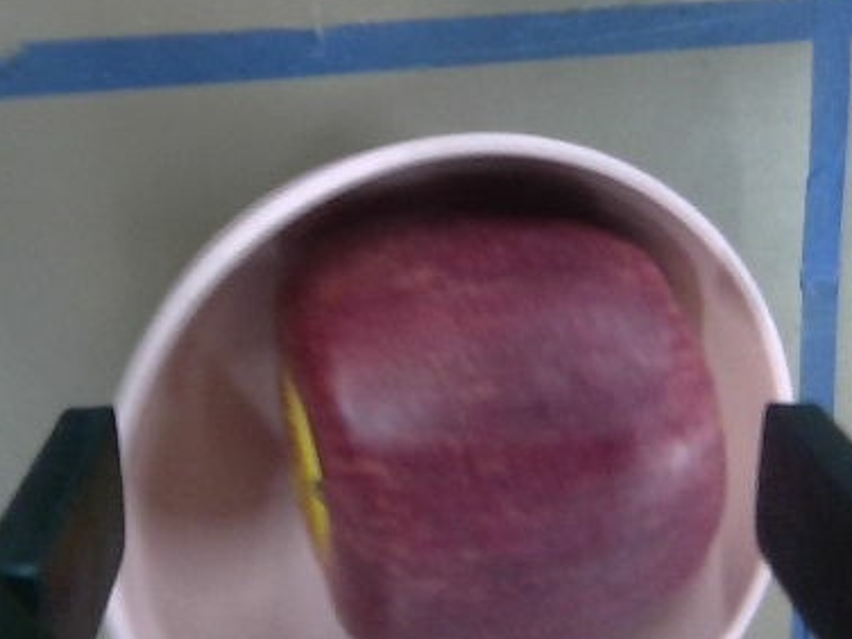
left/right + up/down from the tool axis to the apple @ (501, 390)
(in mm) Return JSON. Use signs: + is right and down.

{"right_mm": 9, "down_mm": -9}

